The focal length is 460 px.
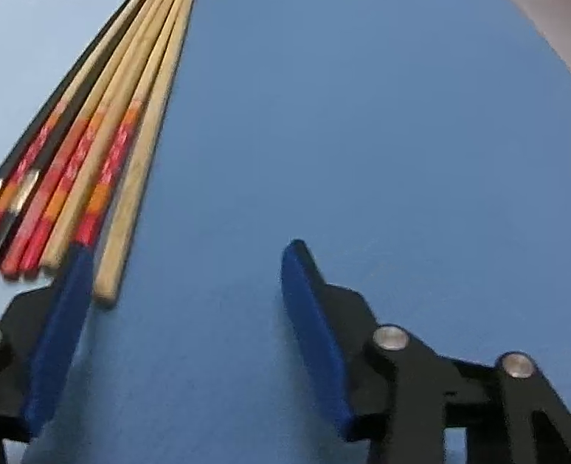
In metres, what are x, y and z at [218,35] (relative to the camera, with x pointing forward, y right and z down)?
(0.229, -0.035, -0.107)

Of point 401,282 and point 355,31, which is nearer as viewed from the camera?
point 401,282

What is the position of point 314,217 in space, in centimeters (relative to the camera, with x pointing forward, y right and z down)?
(15.8, 1.0, -0.5)

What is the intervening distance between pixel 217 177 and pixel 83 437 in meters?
0.102

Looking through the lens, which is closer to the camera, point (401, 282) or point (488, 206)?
point (401, 282)

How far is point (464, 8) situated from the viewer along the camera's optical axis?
0.274 m

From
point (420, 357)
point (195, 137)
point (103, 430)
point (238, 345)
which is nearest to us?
point (420, 357)

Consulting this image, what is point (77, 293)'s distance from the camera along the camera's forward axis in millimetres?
99

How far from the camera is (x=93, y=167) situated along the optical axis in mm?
157

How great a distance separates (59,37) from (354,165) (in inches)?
7.37

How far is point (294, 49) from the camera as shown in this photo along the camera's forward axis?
0.732 feet

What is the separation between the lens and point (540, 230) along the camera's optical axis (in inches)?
6.29

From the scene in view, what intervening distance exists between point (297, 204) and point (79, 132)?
0.094 m

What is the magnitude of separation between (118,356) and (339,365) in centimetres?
7.0

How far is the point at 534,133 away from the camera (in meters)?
0.196

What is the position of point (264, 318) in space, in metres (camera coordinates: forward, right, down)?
(0.134, -0.006, 0.026)

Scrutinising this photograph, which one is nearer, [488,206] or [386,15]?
[488,206]

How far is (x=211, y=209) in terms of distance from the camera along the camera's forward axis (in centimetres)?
15.6

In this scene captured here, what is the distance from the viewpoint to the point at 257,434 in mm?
112

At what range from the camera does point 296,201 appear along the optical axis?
162 millimetres

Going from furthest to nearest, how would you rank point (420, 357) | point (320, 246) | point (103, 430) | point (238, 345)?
point (320, 246) > point (238, 345) > point (103, 430) > point (420, 357)

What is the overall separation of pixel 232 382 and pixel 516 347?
89mm

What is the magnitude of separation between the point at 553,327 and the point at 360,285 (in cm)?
7.3
